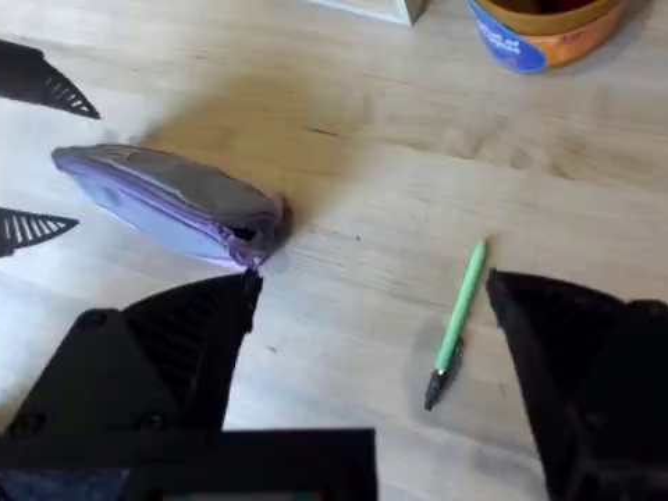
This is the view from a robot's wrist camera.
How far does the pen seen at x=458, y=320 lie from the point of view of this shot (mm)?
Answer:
424
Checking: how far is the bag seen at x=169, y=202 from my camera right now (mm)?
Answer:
414
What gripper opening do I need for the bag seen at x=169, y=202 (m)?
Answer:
0.075
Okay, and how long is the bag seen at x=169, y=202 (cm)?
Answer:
21.2
